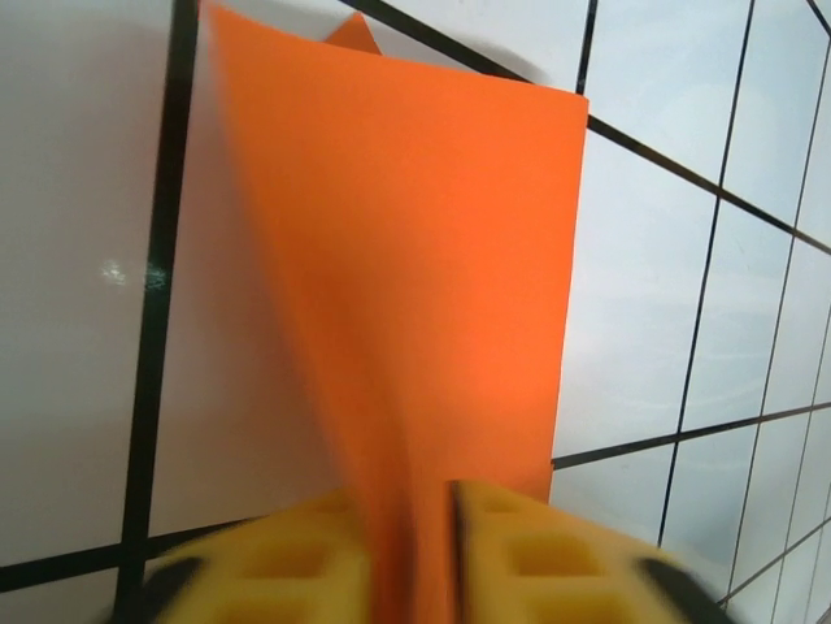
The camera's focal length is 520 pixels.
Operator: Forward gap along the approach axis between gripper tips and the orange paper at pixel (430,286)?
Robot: roughly 3.2 cm
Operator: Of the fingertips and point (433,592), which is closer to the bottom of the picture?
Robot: point (433,592)
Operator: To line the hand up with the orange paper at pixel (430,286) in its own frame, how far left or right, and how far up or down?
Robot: 0.2 cm right, 2.9 cm up
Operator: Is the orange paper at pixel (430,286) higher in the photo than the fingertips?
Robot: yes
